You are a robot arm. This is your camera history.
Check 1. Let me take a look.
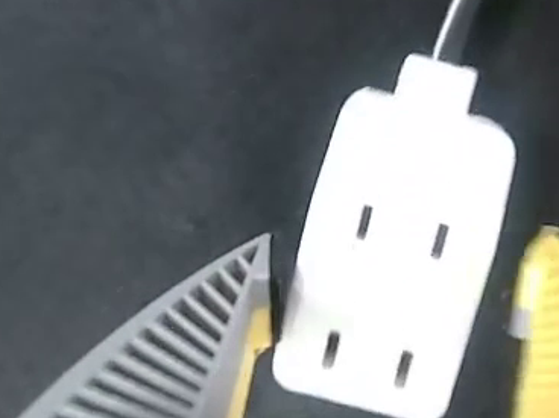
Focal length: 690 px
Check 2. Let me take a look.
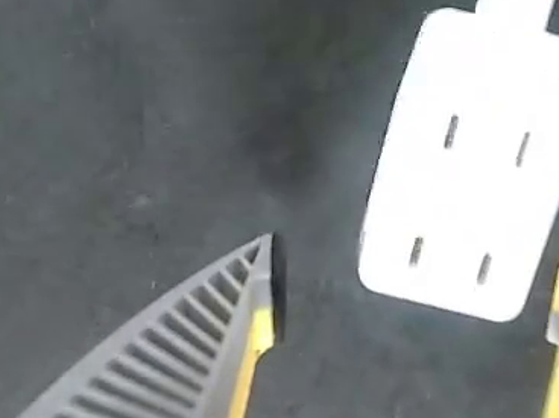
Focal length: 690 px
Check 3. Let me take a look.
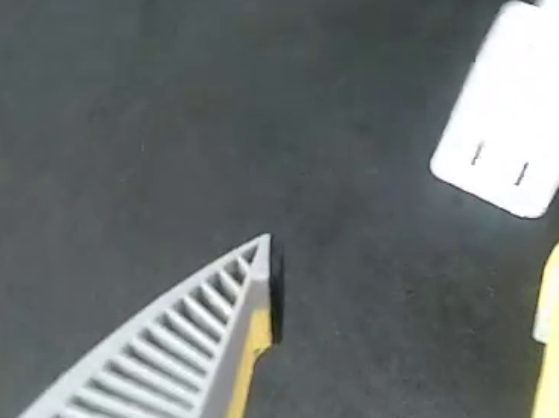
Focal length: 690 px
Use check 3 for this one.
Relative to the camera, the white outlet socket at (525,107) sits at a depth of 168 mm.
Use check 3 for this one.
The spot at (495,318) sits 189 mm from the camera.
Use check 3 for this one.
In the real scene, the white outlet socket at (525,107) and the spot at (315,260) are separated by 71 mm, point to point.
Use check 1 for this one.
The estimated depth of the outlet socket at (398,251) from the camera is 106 mm.
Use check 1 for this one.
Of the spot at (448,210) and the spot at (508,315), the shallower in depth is the spot at (448,210).
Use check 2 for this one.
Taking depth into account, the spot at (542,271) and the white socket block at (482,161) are 36 mm apart.
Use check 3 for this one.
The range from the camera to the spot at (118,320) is 210 mm.
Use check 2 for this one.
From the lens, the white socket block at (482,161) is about 111 mm away.
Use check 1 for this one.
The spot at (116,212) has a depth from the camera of 133 mm.
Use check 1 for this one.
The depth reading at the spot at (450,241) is 105 mm.
